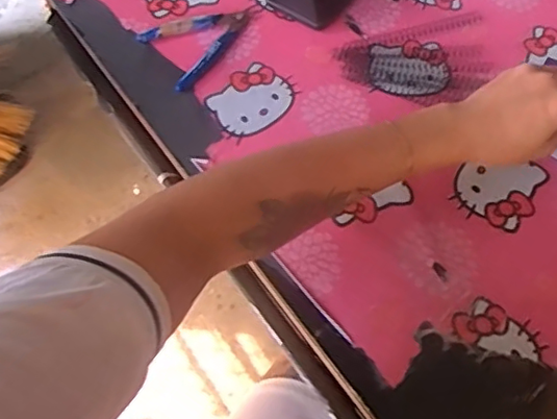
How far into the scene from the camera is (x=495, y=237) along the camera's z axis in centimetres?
51.5

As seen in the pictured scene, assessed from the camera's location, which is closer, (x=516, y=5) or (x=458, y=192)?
(x=458, y=192)

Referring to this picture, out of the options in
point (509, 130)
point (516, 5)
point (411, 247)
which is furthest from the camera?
point (516, 5)

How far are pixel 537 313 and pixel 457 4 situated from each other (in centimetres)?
34.3

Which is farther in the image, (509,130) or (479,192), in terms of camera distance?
(479,192)

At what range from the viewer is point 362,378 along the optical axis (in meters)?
0.484

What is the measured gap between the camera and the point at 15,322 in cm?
30.5

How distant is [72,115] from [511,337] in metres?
1.535

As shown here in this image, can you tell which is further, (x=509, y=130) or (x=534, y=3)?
(x=534, y=3)

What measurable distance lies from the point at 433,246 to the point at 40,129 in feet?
4.849

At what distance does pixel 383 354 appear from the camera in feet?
1.608

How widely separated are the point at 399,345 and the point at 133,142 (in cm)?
33.9

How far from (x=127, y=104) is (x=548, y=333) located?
1.483ft

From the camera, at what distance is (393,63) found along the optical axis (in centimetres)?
60.2

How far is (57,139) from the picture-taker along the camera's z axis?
1749 millimetres

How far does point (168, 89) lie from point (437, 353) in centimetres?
36.0

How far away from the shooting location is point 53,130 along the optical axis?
175.2 cm

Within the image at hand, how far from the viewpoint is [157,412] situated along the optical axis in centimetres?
142.5

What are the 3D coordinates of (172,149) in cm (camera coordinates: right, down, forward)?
(-9.9, -6.2, 59.9)

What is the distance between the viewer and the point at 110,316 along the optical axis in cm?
32.5

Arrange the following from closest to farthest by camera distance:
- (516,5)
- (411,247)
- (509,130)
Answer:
1. (509,130)
2. (411,247)
3. (516,5)

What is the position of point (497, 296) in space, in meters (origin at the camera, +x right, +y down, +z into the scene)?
(0.184, 0.071, 0.494)

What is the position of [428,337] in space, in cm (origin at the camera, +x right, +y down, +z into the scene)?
(12.3, 10.0, 49.0)
